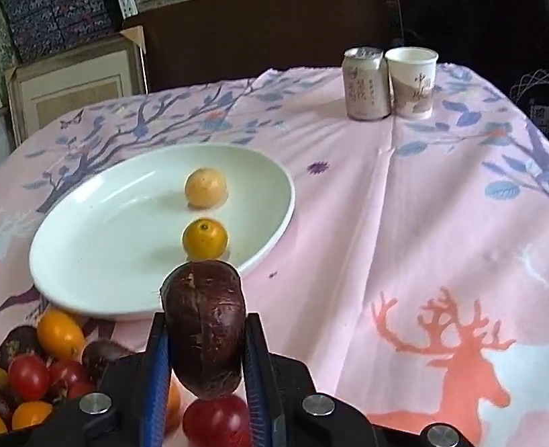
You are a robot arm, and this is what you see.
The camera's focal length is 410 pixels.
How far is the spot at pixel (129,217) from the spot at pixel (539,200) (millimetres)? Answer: 418
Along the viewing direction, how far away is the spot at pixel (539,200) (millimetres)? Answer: 335
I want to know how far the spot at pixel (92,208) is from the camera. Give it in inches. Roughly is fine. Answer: 17
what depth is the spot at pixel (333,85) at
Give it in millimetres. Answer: 665
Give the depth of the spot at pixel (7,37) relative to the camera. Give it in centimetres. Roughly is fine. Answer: 139
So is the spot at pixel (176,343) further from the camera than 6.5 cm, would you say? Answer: Yes
